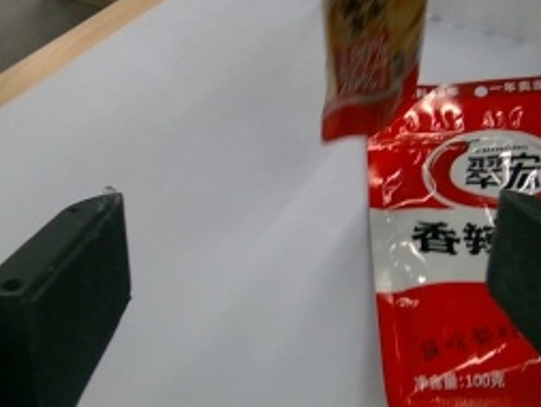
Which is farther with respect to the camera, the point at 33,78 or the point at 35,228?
the point at 33,78

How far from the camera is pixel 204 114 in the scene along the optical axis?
36.2cm

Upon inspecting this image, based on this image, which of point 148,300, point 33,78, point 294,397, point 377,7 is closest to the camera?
point 377,7

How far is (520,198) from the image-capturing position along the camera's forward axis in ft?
0.297

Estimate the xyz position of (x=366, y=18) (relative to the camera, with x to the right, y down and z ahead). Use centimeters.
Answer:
(3.7, -7.2, 18.0)

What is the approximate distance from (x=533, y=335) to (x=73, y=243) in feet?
0.273

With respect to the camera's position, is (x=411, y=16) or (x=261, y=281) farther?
(x=261, y=281)

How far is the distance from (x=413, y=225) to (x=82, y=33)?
1.389ft

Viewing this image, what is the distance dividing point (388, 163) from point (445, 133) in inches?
1.76

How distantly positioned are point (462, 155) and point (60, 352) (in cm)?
27.9

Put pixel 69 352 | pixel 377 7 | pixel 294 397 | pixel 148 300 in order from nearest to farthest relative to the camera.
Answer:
pixel 69 352, pixel 377 7, pixel 294 397, pixel 148 300

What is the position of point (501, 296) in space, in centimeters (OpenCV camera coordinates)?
(4.7, 1.9, 9.5)

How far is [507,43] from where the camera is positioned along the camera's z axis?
37.6 centimetres

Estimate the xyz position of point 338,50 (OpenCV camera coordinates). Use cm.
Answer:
(2.8, -6.2, 18.8)

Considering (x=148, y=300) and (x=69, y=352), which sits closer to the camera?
(x=69, y=352)

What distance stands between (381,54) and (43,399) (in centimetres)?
17.4

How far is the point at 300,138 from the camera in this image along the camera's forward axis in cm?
33.4

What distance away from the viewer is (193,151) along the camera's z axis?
337 millimetres

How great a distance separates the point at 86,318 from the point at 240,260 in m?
0.196

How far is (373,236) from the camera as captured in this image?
272 millimetres

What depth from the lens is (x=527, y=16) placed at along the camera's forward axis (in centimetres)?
36.1

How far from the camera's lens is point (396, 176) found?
0.298m

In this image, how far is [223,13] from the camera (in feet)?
1.497
